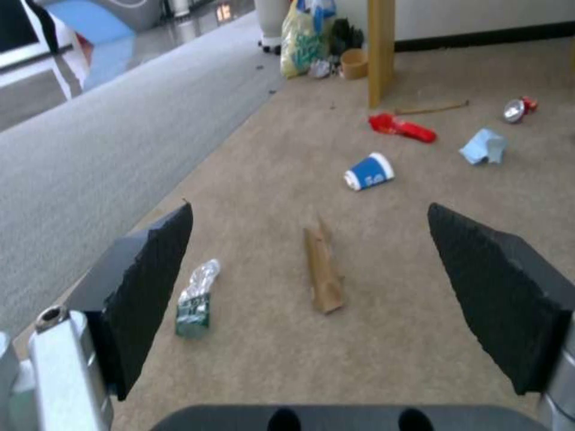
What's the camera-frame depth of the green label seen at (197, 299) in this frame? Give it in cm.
Approx. 58.8 cm
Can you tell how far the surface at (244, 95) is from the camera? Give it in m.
Approx. 1.630 m
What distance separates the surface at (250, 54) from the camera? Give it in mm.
Approx. 2400 mm
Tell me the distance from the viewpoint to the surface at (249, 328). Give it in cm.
Approx. 57.1 cm
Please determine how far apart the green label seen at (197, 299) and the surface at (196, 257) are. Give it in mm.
Approx. 176 mm
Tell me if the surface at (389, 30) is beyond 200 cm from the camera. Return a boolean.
False
